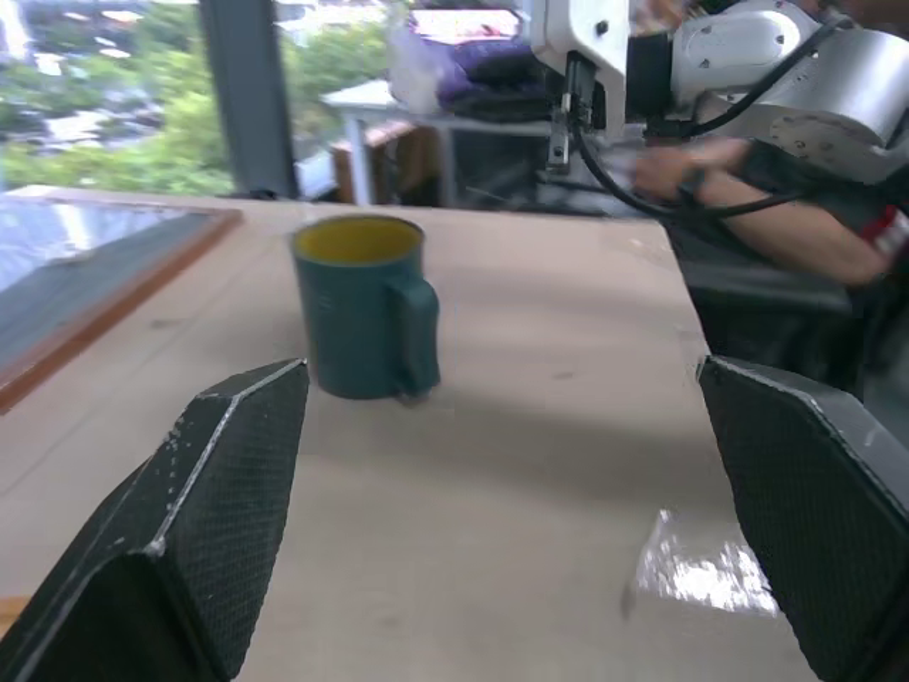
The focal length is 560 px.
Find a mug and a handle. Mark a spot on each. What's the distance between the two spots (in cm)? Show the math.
Mug: at (371, 306), depth: about 30.6 cm
Handle: at (415, 294), depth: about 30.1 cm
Difference in the image plane: about 2.5 cm
Depth difference = 30.6 - 30.1 = 0.5 cm
Distance = sqrt(difference in the image plane^2 + depth difference^2) = sqrt(2.5^2 + 0.5^2) = 2.5 cm
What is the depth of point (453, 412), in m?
0.325
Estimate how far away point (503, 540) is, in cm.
24.8
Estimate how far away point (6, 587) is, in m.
0.229
